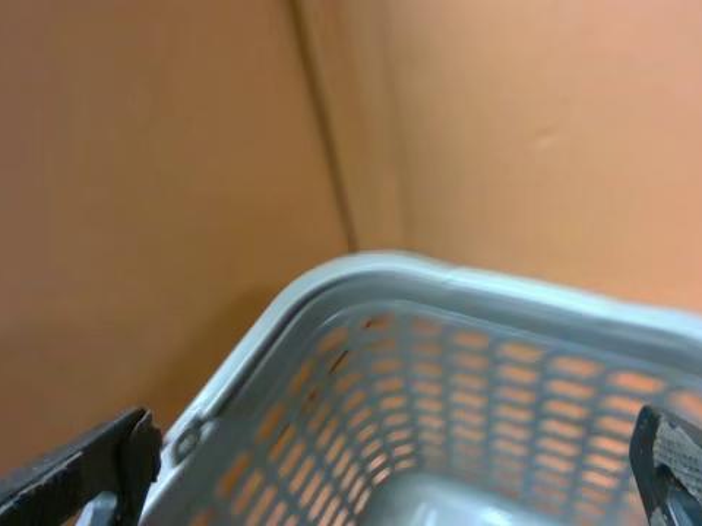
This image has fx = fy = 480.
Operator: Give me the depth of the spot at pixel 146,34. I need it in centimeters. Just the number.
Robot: 34.8
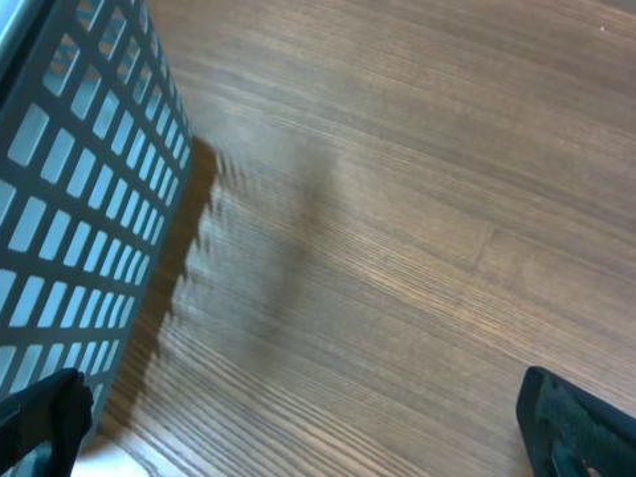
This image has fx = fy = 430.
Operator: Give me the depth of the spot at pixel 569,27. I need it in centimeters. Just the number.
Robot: 46.0
